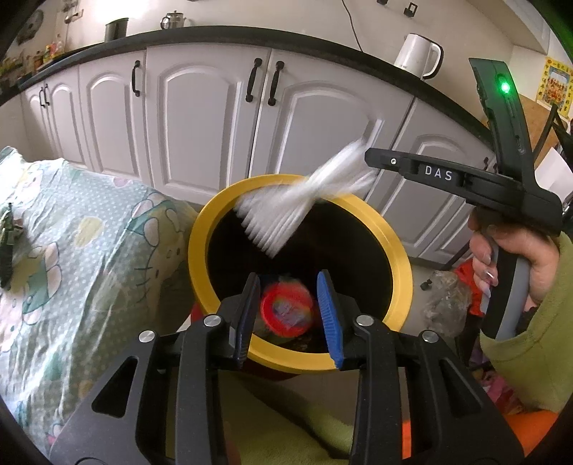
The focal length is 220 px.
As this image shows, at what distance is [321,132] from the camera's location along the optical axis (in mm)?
564

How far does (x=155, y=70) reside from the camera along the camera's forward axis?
0.44m

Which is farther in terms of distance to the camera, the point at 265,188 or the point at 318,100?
the point at 318,100

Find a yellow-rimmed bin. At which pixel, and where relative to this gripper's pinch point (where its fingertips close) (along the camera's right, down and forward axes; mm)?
(398, 265), offset (146, 14, 128)

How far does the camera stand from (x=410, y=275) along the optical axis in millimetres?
239

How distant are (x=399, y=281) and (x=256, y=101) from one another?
1.772 ft

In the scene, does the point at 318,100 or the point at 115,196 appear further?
the point at 318,100

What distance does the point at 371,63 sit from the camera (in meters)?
0.39

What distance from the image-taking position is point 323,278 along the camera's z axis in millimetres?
111

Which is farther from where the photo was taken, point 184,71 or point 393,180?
point 393,180

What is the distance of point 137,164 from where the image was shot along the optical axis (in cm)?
69.9

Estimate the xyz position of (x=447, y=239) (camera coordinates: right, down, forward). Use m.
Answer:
(0.717, 0.053, 0.789)

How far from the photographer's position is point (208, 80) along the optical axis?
0.48 m

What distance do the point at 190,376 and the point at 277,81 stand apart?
58.2cm

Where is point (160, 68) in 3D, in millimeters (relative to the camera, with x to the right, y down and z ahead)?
(-370, -469, 442)

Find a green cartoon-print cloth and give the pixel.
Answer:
[82, 243]

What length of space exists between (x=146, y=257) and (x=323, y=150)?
56.3cm

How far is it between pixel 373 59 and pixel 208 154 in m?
0.56

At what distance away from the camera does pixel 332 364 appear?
0.16 meters
